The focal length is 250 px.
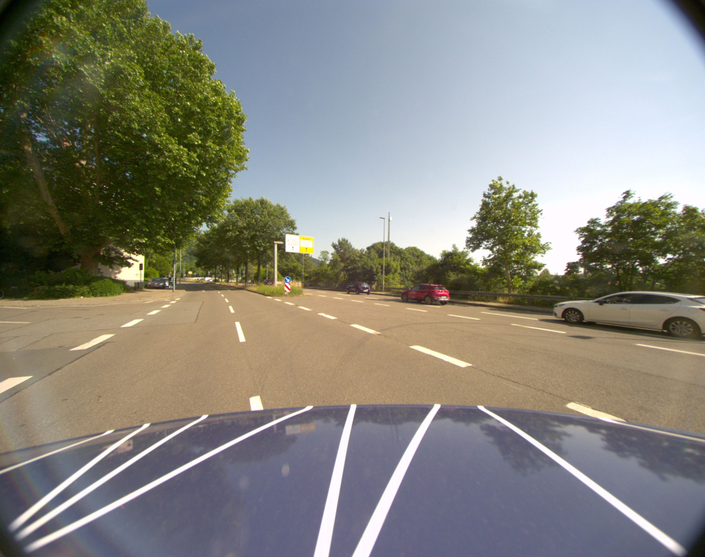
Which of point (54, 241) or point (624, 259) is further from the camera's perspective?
point (54, 241)

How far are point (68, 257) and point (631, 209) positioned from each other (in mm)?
39994

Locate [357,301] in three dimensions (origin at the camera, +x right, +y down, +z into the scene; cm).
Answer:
(30, 166, 2030)

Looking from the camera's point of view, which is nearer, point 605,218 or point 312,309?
point 312,309

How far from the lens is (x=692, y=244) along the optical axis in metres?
11.7

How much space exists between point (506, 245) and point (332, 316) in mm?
15811

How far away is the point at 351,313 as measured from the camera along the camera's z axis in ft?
38.6

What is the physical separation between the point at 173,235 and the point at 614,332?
35053 millimetres

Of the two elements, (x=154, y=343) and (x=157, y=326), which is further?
(x=157, y=326)

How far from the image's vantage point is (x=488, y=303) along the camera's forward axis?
1929 centimetres

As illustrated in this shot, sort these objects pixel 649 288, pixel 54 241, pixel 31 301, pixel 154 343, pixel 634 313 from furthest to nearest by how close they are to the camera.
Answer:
pixel 54 241, pixel 31 301, pixel 649 288, pixel 634 313, pixel 154 343

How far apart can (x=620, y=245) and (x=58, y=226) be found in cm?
3740

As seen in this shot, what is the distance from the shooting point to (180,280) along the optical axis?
44.5 meters

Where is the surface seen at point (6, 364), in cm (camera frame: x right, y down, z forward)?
(-676, 161, 482)

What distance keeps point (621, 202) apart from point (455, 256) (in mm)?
12707

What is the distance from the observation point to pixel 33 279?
695 inches

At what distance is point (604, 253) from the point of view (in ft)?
45.6

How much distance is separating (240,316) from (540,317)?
1495cm

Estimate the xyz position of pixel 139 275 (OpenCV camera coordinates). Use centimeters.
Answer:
(-2853, -70, 3298)

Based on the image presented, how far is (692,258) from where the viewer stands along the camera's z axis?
38.8 feet

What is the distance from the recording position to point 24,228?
744 inches

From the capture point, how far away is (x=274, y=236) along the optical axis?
111ft

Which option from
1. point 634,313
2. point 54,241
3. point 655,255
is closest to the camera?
point 634,313
